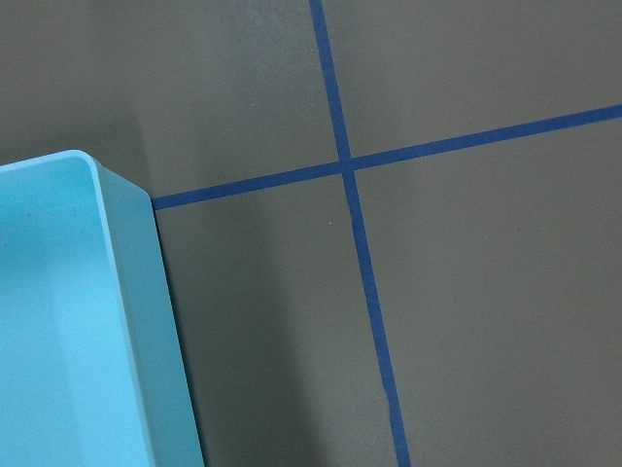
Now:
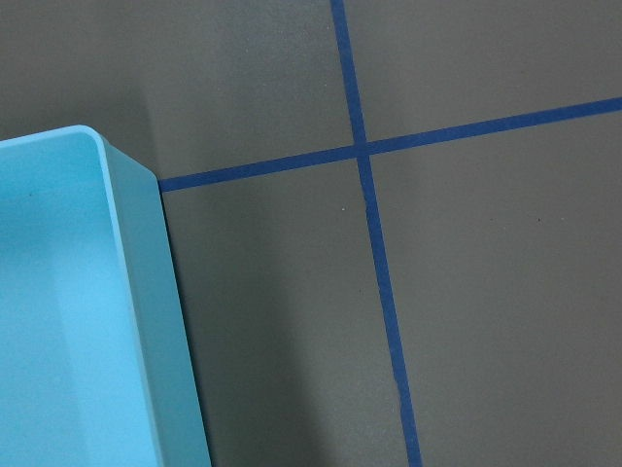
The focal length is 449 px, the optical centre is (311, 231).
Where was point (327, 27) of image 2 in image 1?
[310, 49]
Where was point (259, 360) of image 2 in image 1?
[252, 371]
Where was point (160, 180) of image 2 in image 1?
[153, 199]
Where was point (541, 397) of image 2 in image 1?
[526, 401]
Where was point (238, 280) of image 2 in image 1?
[230, 293]
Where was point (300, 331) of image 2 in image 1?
[291, 342]
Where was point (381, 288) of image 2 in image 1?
[368, 298]
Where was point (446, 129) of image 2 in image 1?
[427, 144]
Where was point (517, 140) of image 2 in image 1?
[495, 153]
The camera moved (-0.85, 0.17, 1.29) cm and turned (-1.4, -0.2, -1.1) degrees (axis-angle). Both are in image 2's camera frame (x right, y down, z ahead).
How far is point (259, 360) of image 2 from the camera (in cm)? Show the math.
In image 1: (252, 371)
Lens distortion: small
Corrected for the turn = (252, 371) rotated by (1.4, 0.2, 1.1) degrees = (251, 358)
Shift in x = 251 - 259 = -8 px, too small to triangulate
Estimated depth ≈ 36.1 cm
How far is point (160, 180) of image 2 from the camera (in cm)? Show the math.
In image 1: (153, 199)
Lens distortion: small
Corrected for the turn = (153, 199) rotated by (1.4, 0.2, 1.1) degrees = (155, 185)
Shift in x = 155 - 160 = -5 px, too small to triangulate
Estimated depth ≈ 36.3 cm
